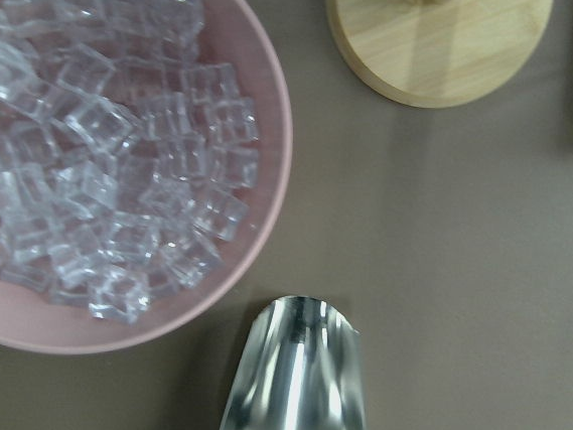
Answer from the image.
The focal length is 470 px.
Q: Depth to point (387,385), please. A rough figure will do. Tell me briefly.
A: The camera's distance to point (387,385) comes out to 14 in.
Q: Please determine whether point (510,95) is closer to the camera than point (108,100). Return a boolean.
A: false
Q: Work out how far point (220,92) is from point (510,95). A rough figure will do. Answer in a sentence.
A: Measured point to point, point (220,92) and point (510,95) are 8 in apart.
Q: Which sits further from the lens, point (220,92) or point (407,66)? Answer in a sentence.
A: Comparing point (220,92) and point (407,66), the more distant object is point (407,66).
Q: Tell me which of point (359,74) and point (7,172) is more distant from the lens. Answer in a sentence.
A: Of point (359,74) and point (7,172), the one sitting further away is point (359,74).
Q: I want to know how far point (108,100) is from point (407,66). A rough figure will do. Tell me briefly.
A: Straight-line distance, point (108,100) to point (407,66): 7 in.
